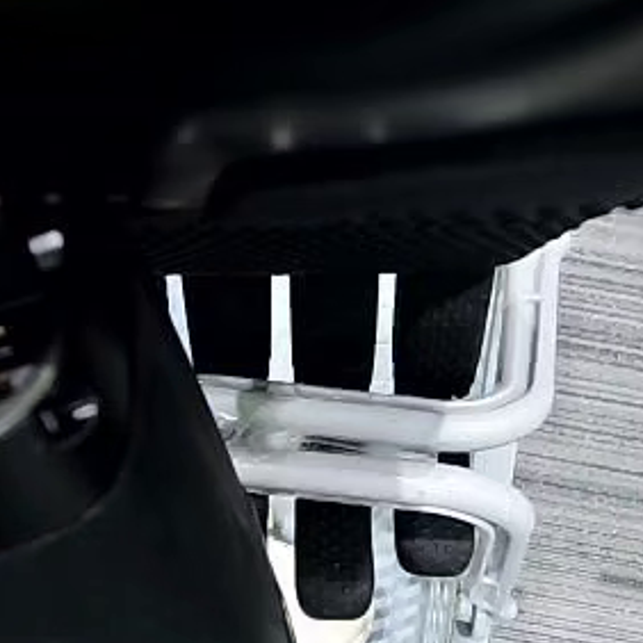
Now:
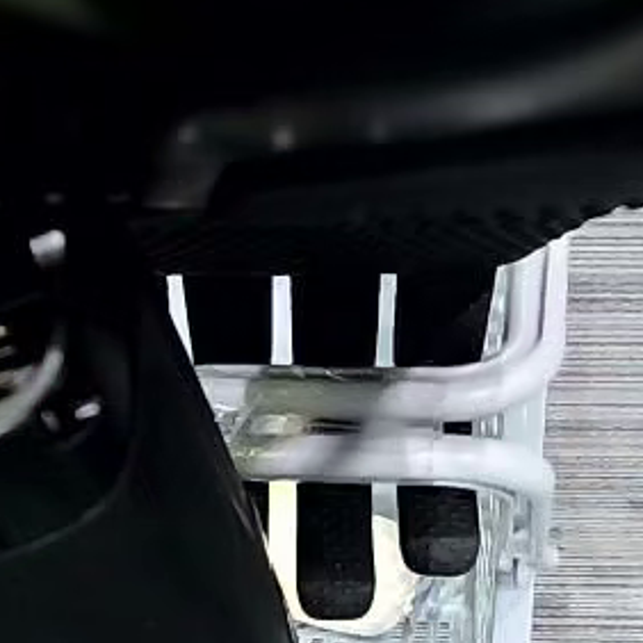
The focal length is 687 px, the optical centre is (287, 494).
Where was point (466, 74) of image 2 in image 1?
on the gripper
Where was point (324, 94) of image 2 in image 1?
on the gripper
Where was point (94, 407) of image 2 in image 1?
on the gripper
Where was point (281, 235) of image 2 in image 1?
on the gripper
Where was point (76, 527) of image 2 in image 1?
on the gripper
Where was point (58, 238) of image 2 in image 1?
on the gripper
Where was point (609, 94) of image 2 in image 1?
on the gripper
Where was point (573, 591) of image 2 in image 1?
out of view
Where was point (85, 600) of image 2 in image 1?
on the gripper
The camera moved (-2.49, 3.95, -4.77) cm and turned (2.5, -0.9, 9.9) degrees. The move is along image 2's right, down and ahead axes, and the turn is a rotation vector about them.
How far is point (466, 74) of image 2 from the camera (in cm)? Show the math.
Same point in image 1: it moves with the camera, so can't triangulate
Depth ≈ 4.6 cm
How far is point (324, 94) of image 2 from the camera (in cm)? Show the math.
Same point in image 1: it moves with the camera, so can't triangulate
Depth ≈ 4.7 cm
